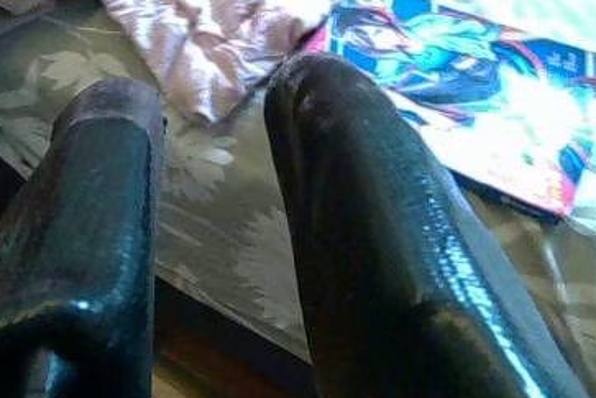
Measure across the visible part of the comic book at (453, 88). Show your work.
Real span ≈ 19.5 cm
Opposite edges: (314, 35), (592, 142)
Span in pixels = √((592 − 314)² + (142 − 35)²) = 298 px
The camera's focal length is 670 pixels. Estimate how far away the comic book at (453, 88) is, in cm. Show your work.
Depth = focal length × real span ÷ span in pixels = 670 × 19.5 ÷ 298 = 43.8 cm
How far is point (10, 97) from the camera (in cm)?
57.2
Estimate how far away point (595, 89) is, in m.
0.438
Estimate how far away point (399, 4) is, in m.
0.500
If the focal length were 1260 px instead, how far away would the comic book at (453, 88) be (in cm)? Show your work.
Depth = focal length × real span ÷ span in pixels = 1260 × 19.5 ÷ 298 = 82.4 cm
